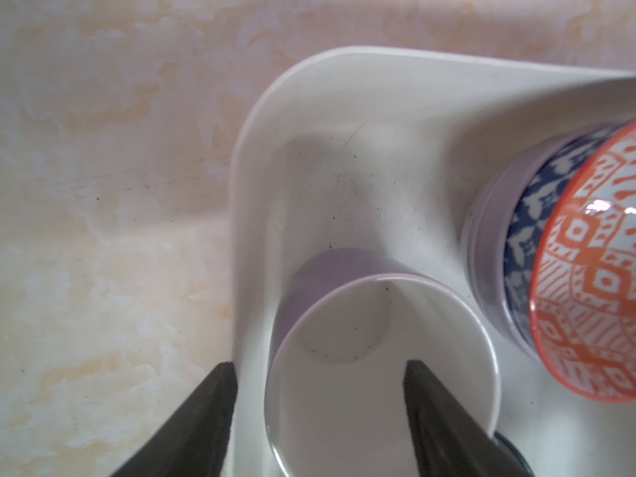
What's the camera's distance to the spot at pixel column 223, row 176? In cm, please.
16.7
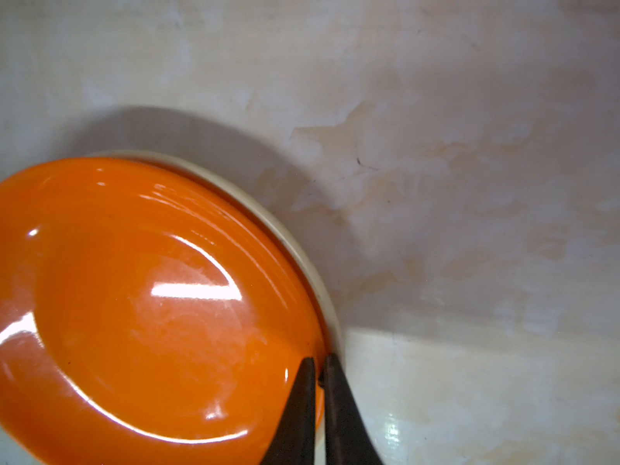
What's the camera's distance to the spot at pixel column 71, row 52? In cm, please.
10.2
